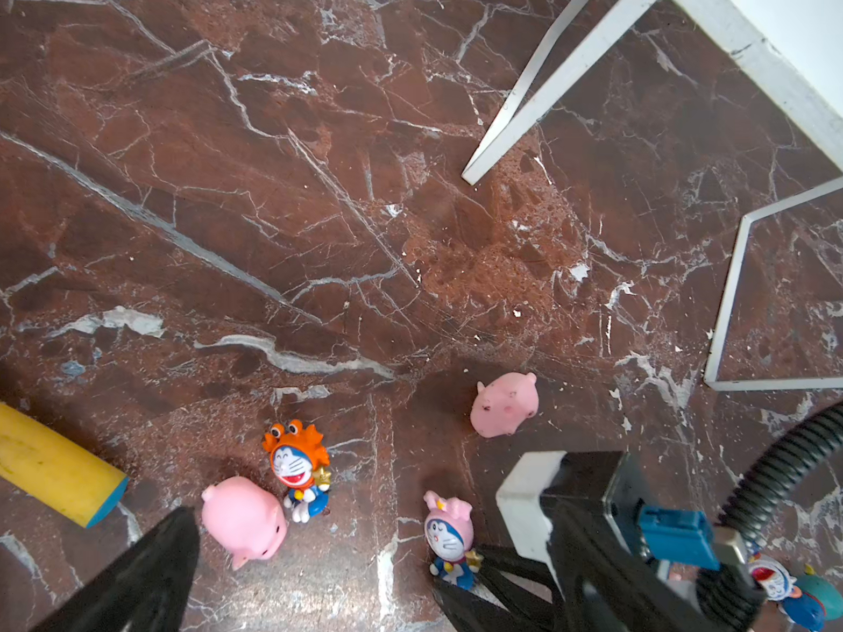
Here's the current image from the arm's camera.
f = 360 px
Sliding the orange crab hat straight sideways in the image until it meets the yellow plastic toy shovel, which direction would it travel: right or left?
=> left
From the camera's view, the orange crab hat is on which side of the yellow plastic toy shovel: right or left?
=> right
